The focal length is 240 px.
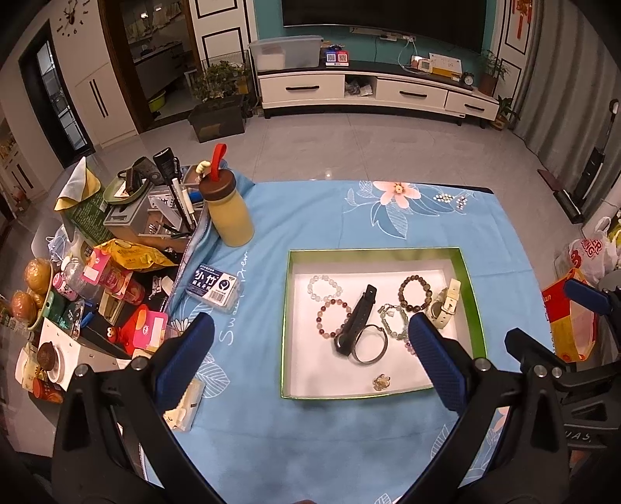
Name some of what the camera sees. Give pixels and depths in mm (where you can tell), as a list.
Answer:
- metal bangle (371, 345)
- green-rimmed white tray (286, 310): 295 mm
- brown lid (219, 187): 337 mm
- black watch strap (359, 314): 322 mm
- small gold charm (381, 382): 282 mm
- cream watch (444, 304): 294 mm

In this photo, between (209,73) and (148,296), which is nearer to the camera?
(148,296)

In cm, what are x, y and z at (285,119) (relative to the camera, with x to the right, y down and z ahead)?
(-18.5, -95.6, 161.6)

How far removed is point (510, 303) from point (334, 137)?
1404 mm

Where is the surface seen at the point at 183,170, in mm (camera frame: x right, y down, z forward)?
(-274, -163, 445)

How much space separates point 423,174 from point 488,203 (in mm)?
839

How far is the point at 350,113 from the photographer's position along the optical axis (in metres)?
1.647

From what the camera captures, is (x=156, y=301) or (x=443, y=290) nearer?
(x=443, y=290)

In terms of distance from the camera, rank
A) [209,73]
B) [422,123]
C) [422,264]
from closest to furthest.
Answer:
[422,264] < [209,73] < [422,123]

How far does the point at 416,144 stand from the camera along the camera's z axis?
1.404 metres

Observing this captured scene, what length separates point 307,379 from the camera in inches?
11.86

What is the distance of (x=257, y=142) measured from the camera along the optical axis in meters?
1.453

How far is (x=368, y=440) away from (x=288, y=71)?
5.950 ft

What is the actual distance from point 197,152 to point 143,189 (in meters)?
1.250

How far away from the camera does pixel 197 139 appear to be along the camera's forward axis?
1.558 meters

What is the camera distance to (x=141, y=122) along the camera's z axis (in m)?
1.776

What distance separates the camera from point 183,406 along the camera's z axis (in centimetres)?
23.9

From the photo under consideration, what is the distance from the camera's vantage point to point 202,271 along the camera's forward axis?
14.75 inches
